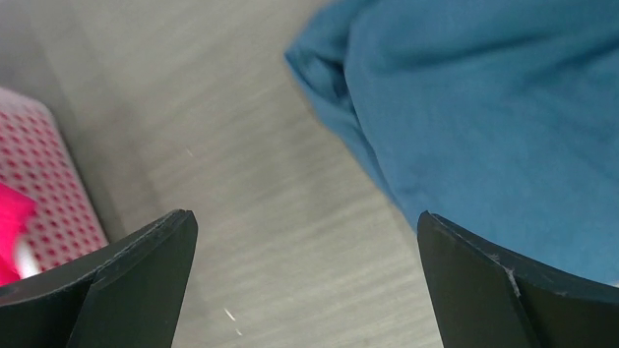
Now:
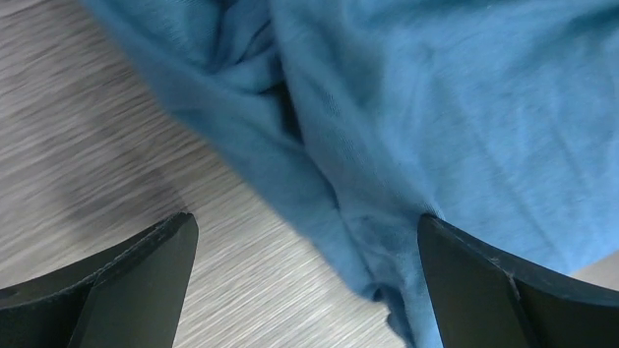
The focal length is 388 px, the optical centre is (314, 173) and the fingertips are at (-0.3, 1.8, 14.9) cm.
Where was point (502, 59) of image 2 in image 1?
[494, 90]
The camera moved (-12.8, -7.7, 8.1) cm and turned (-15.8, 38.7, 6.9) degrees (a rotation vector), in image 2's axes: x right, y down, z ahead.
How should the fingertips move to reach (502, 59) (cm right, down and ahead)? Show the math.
Same point in image 1: (494, 90)
Lens distortion: small
With the camera's turn undone = (494, 90) rotated by (15.8, -38.7, -6.9) degrees = (203, -32)
Parallax in x = 203 - 502 = -299 px
Pixels from centre = 203 - 314 = -111 px
Depth = (focal length * move right - pixels from centre * move ahead) / parallax = (388 * (-12.8) - (-111) * 8.1) / (-299) = (-4966.4 - (-899.1)) / (-299) = -4067.3 / (-299) = 13.6 cm
Right of the camera = (x - centre x) * depth / focal length = (502 - 314) * 13.6 / 388 = 6.6 cm
Down from the camera = (y - centre y) * depth / focal length = (59 - 173) * 13.6 / 388 = -4.0 cm
Offset = (right, down, depth) - fingertips = (6.6, -4.0, 13.6) - (-0.3, 1.8, 14.9) = (6.9, -5.8, -1.3) cm
If I closed now, would that point be between the fingertips? no
